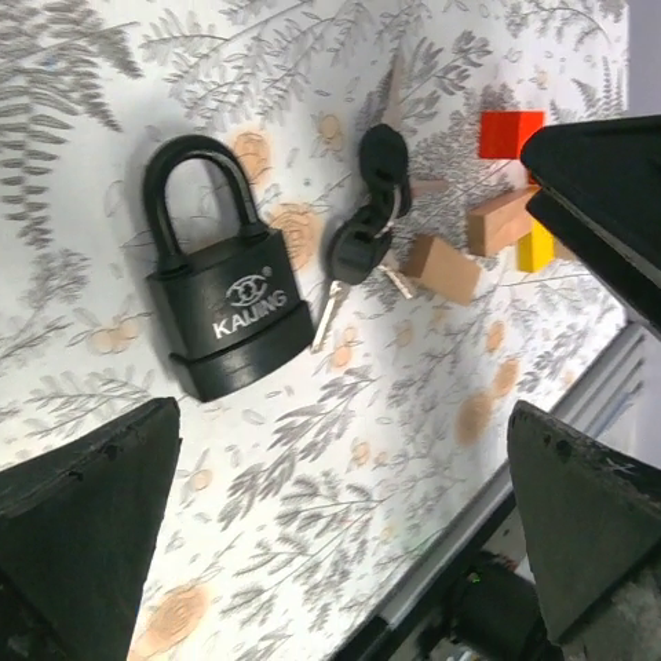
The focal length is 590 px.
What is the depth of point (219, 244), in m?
0.21
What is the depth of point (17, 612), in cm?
7.7
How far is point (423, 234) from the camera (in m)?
0.31
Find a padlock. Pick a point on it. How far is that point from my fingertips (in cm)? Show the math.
Where the fingertips would meet: at (338, 411), depth ≈ 14.9 cm
Padlock: at (223, 295), depth ≈ 20.7 cm
Forward = object depth − fingertip depth = 20.7 − 14.9 = 5.8 cm
Right of the fingertips ≈ -4.1 cm
Down from the fingertips ≈ -3.3 cm
Total distance = √(forward² + right² + down²) = √(5.8² + (-4.1)² + (-3.3)²) = 7.8 cm
